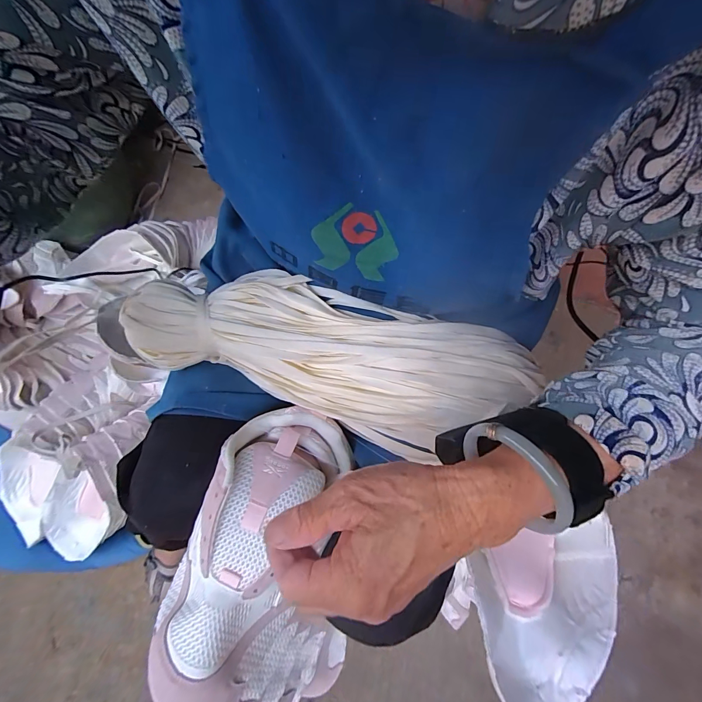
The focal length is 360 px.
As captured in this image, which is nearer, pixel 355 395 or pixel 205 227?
pixel 355 395

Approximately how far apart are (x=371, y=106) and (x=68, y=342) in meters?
0.748

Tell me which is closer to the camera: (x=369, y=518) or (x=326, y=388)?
(x=369, y=518)

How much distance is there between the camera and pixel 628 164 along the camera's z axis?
17.1 cm

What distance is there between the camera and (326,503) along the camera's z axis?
189 millimetres

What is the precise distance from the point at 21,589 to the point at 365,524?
0.994 meters

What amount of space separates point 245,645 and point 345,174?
35.0 centimetres

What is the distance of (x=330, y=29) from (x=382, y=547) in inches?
9.31

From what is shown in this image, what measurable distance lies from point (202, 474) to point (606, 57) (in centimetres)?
37.1

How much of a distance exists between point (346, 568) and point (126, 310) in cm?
29.4

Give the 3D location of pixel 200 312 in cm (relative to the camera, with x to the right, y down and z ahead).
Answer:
(-13.2, -3.4, 31.4)

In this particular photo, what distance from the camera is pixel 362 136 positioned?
19.3cm

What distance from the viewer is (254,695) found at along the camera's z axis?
0.945 feet

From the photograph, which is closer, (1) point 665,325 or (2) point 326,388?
(1) point 665,325

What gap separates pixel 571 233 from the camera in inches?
8.43

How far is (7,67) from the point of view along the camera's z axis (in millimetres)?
212

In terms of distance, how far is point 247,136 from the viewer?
0.220m

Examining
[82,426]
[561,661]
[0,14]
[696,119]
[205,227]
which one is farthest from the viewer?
[205,227]

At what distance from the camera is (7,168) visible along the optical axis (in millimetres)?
233

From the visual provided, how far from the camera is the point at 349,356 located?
0.313m

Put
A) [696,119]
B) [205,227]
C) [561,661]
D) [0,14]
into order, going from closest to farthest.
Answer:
[696,119] → [0,14] → [561,661] → [205,227]

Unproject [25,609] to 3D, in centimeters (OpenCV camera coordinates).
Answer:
(-67.9, 53.9, 74.4)

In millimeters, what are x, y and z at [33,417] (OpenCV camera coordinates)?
(-562, 117, 631)
